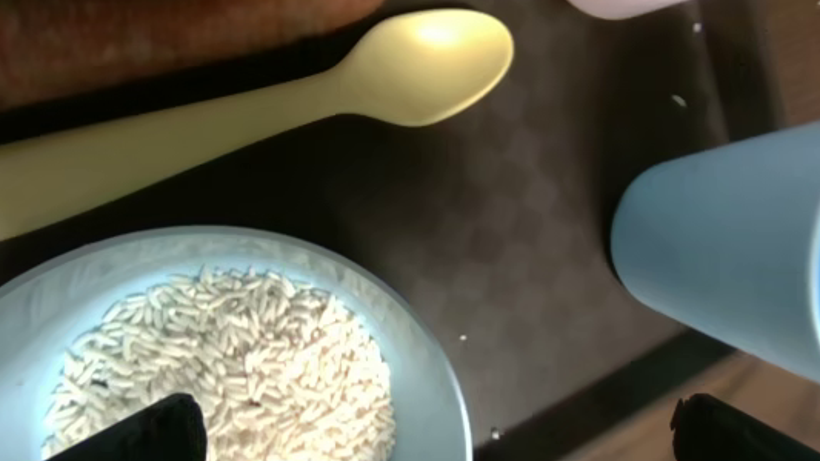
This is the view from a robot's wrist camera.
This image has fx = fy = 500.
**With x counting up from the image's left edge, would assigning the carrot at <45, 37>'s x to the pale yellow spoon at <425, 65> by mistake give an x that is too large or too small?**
too small

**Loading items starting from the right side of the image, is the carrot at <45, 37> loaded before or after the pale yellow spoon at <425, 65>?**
after

